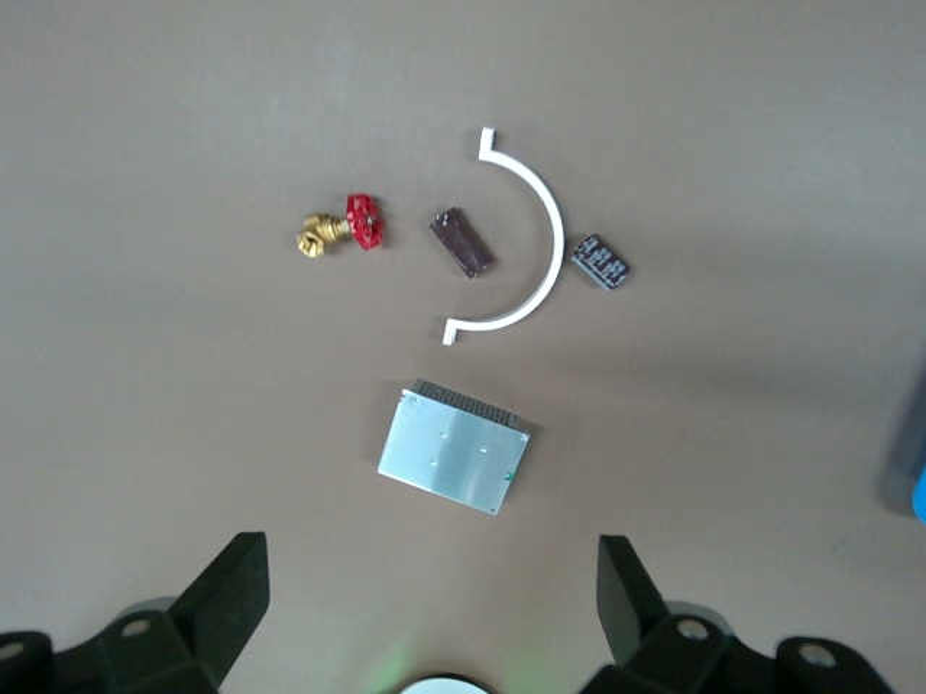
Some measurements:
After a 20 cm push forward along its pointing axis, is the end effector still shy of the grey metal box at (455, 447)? Yep.
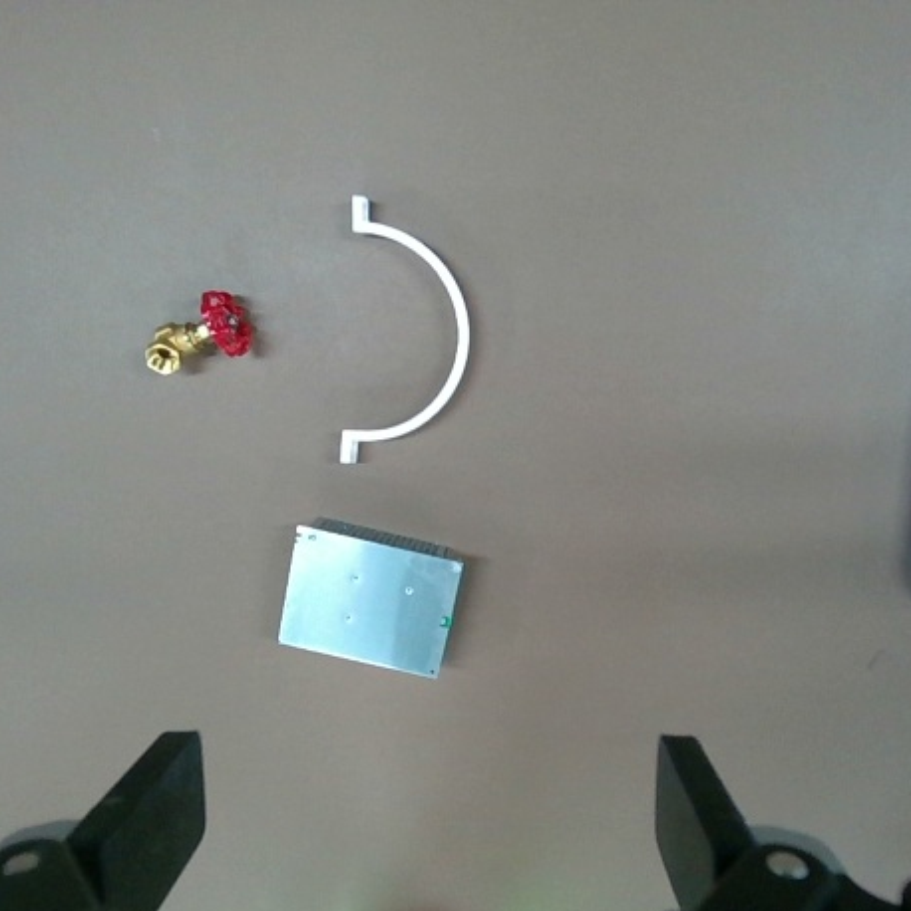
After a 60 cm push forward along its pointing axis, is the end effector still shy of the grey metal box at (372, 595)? Nope.
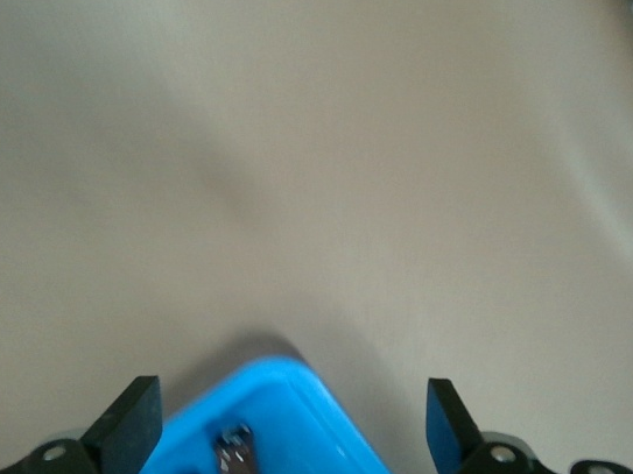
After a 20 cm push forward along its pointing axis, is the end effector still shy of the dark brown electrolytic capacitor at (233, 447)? Nope.
